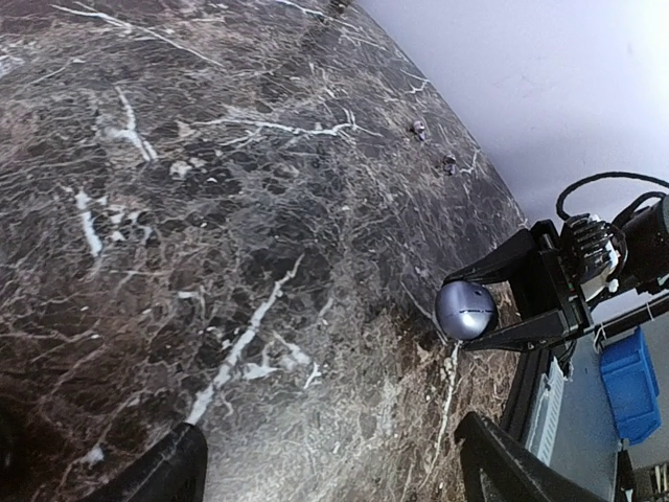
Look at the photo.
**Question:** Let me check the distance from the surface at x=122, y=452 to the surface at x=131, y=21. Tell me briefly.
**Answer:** Roughly 12.5 in in a straight line.

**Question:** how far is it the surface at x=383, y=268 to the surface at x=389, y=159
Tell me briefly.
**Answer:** 5.8 in or so.

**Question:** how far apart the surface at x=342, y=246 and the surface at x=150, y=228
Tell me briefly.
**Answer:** My estimate is 5.5 in.

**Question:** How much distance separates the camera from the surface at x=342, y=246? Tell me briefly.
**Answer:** The surface at x=342, y=246 sits about 10.6 in away.

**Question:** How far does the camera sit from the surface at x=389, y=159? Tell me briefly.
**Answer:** 14.8 in or so.

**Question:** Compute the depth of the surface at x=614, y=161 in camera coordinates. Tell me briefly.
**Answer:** 21.6 in, roughly.

